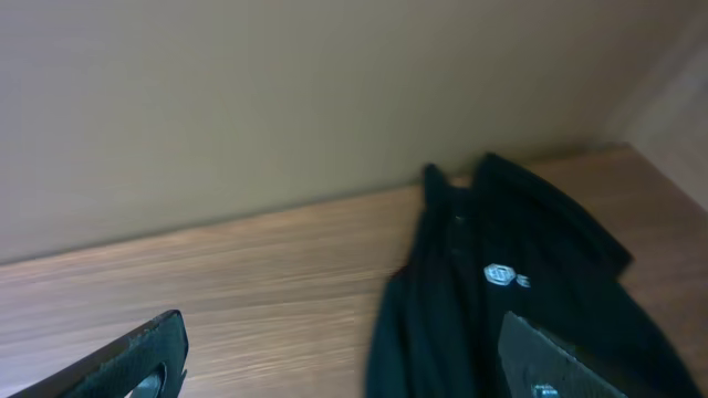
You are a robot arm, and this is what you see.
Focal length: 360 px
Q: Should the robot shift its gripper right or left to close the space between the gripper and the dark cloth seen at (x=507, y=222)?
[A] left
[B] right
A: B
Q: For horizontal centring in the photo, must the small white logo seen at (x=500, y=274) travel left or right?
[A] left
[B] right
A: A
